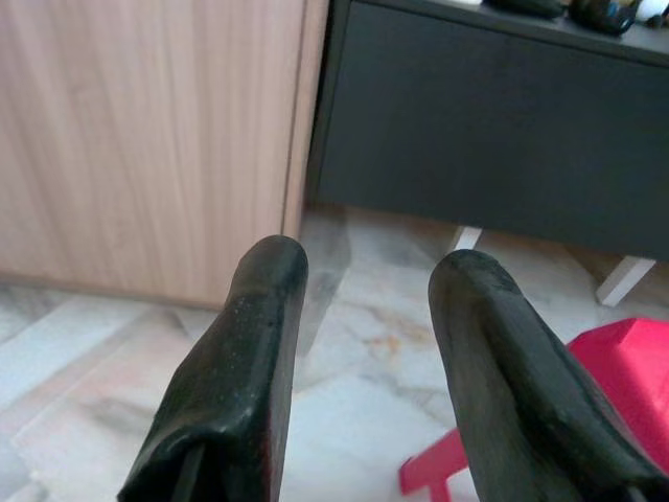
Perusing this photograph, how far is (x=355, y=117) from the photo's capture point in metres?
0.67

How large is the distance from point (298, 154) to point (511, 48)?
337mm

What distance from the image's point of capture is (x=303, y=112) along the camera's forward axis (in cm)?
48.7

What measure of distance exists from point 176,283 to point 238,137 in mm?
311

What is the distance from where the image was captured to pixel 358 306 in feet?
2.97

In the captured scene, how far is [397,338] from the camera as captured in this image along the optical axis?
33.93 inches

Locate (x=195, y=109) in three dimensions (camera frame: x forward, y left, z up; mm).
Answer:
(488, 163, 160)

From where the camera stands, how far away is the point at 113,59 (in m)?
0.45

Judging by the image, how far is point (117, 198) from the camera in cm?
58.4

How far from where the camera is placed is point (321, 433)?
68.8 cm

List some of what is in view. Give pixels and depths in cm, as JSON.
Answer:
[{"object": "marble floor", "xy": [345, 357], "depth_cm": 80.6}]

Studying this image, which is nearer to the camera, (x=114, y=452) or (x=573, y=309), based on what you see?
(x=114, y=452)

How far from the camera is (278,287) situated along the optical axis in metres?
0.08

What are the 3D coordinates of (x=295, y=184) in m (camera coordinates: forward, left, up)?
(0.555, 0.054, 0.083)

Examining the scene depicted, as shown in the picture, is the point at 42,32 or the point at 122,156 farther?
the point at 122,156

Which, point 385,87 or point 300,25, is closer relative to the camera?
point 300,25

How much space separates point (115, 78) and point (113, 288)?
383 mm

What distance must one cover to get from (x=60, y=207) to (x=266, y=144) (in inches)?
12.92
